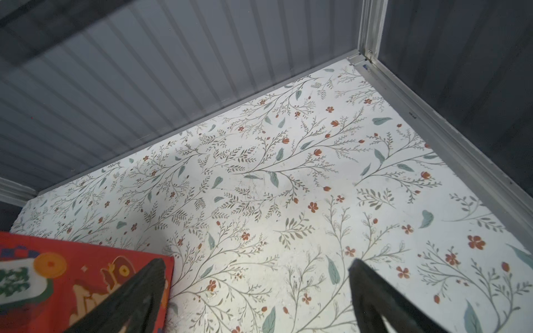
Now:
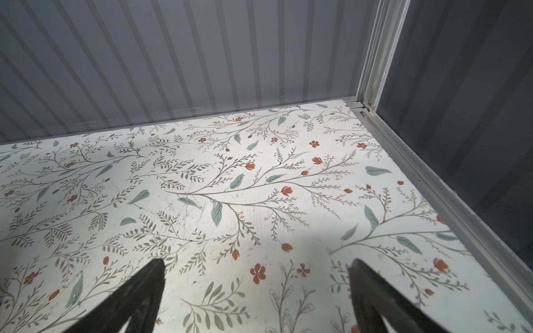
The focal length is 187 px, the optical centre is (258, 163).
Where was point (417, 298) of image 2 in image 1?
[410, 196]
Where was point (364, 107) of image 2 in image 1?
[366, 59]
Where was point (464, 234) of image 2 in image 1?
[445, 150]
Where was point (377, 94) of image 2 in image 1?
[377, 39]
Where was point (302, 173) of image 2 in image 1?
[326, 136]
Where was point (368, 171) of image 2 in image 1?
[374, 122]
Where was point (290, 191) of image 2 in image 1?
[320, 152]
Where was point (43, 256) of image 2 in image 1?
[179, 230]
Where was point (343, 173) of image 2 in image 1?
[356, 128]
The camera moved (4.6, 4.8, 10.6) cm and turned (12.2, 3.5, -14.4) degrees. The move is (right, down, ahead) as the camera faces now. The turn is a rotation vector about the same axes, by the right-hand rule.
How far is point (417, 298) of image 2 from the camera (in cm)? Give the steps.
Same point in image 1: (410, 196)
Lens distortion: small, but non-square pixels can throw off triangulation
Depth ≈ 16.2 cm
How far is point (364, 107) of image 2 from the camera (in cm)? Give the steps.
Same point in image 1: (366, 59)
Lens distortion: small, but non-square pixels can throw off triangulation
Depth ≈ 41.8 cm
